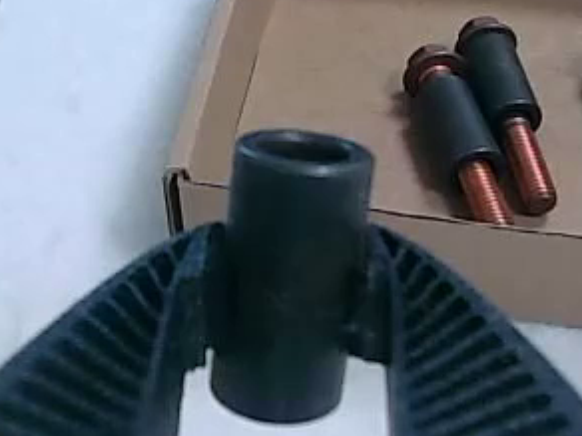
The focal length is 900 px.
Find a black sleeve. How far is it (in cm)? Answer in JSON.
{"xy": [290, 231], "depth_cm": 11.8}
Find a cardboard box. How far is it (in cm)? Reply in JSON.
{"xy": [507, 273], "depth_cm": 22.3}
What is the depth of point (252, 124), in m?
0.287
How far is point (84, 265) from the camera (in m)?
0.250
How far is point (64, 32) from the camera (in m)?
0.330
